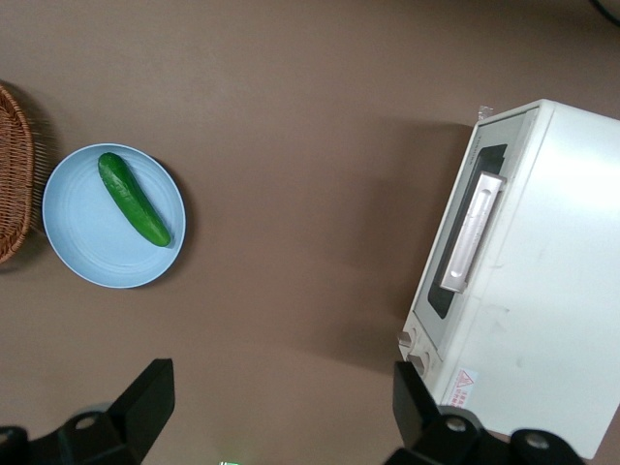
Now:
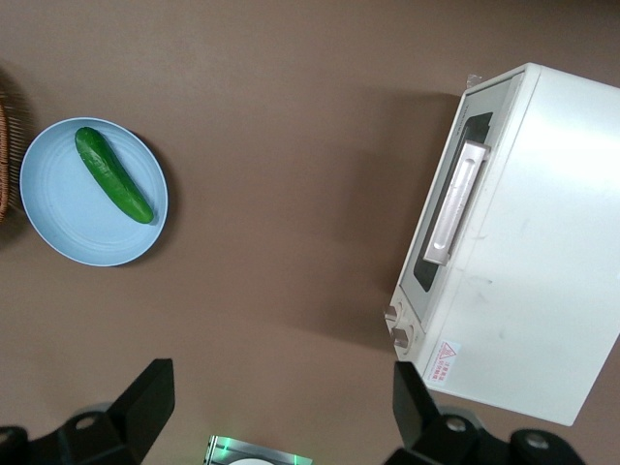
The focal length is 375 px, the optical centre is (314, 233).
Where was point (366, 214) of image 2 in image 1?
[380, 240]
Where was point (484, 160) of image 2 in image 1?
[500, 191]
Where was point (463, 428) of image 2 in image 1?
on the gripper
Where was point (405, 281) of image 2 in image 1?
[419, 307]
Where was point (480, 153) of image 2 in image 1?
[497, 184]
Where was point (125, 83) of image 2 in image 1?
[148, 111]
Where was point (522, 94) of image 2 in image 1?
[537, 128]
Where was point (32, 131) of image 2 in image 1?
[57, 156]
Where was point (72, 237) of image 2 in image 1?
[89, 259]
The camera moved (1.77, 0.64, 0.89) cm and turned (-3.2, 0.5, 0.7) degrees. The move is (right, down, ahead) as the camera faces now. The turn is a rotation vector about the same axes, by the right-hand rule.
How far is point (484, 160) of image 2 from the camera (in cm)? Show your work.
Same point in image 1: (500, 191)
Lens distortion: small
Without the rotation = (500, 191) rotated by (3.2, -0.5, -0.7) degrees = (497, 168)
Shift in x = 497 - 484 = 13 px
Pixels from centre = 497 - 314 = 183 px
Depth = (focal length * move right - pixels from centre * move ahead) / shift = (375 * 1.77 - 183 * 0.89) / 13 = (663.75 - 162.87) / 13 = 500.88 / 13 = 38.5 cm
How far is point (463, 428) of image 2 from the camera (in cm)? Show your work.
Same point in image 1: it moves with the camera, so can't triangulate
Depth by eye ~ 9.3 cm
